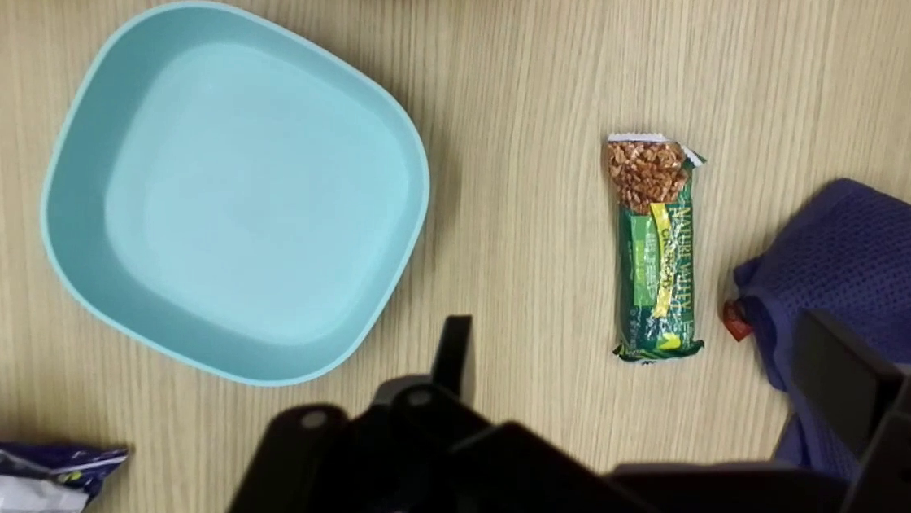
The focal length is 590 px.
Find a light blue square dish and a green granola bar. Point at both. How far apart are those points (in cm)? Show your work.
Light blue square dish: at (249, 194), depth ≈ 34.4 cm
Green granola bar: at (656, 259), depth ≈ 34.2 cm
Difference across the image ≈ 23.8 cm
Depth difference = 34.4 - 34.2 = 0.2 cm
Total distance = sqrt(difference across the image^2 + depth difference^2) = sqrt(23.8^2 + 0.2^2) = 23.8 cm
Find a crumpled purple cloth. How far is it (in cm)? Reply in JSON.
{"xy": [900, 275], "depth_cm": 31.2}
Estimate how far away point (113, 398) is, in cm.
36.2
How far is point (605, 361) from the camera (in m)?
0.376
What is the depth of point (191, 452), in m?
0.370
